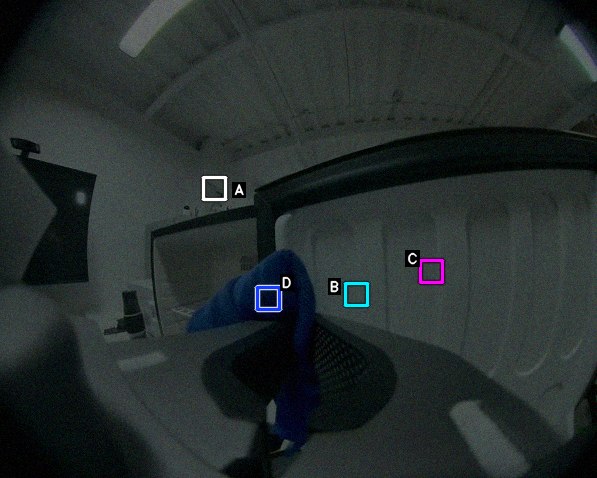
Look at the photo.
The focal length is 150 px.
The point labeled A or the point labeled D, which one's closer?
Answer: the point labeled D
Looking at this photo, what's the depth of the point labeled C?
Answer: ~8.5 cm
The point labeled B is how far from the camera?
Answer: ~11.4 cm
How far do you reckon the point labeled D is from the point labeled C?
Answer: ~11.3 cm
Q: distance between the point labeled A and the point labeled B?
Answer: ~248.8 cm
